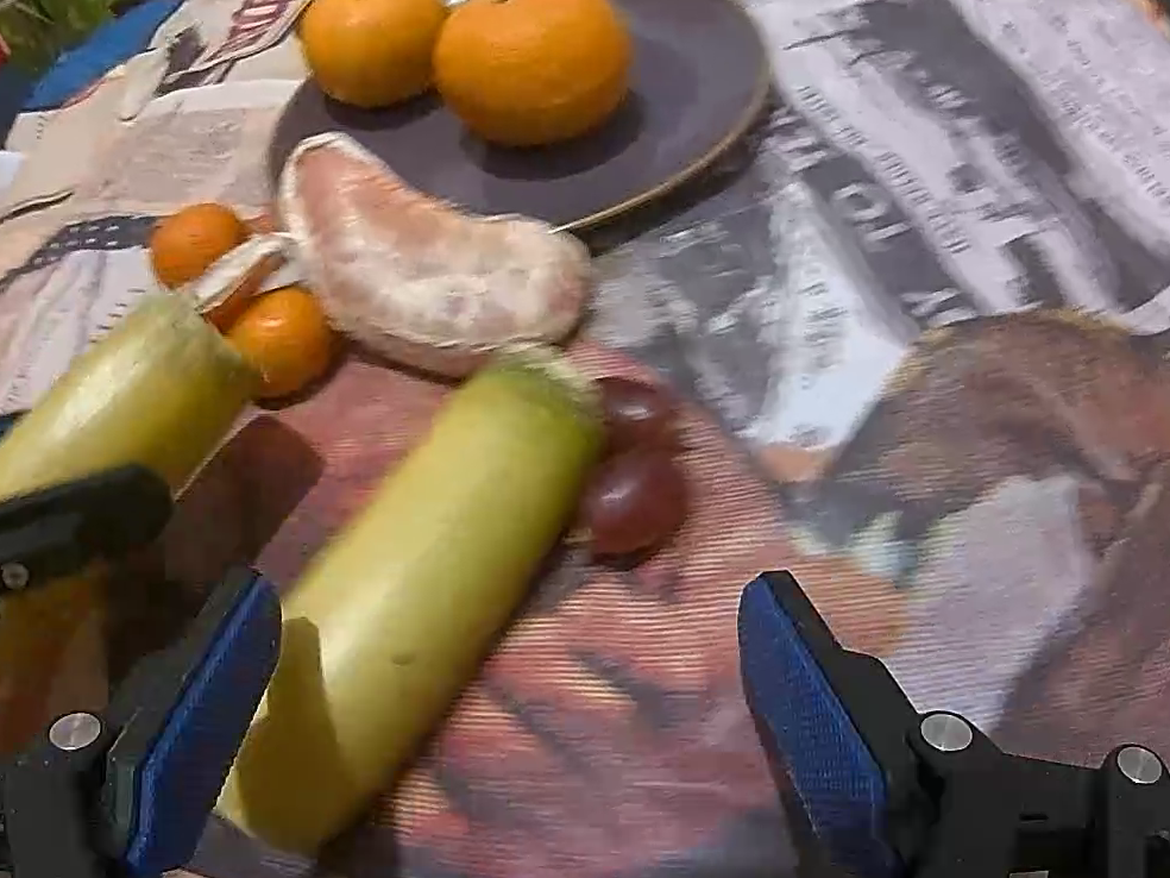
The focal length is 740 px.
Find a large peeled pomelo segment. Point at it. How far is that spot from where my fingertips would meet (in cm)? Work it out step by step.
Where the fingertips would meet: pixel (512, 602), depth ≈ 12.9 cm
Large peeled pomelo segment: pixel (439, 270), depth ≈ 18.8 cm
Ahead = object depth − fingertip depth = 18.8 − 12.9 = 5.9 cm
Right of the fingertips ≈ -1.8 cm
Down from the fingertips ≈ -7.0 cm
Total distance = √(ahead² + right² + down²) = √(5.9² + (-1.8)² + (-7.0)²) = 9.3 cm
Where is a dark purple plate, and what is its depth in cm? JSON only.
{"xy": [689, 110], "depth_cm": 23.0}
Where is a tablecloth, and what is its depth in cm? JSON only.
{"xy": [1063, 229], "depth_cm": 17.7}
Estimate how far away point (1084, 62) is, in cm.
21.9
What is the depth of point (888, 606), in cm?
12.7
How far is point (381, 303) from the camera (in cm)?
18.8
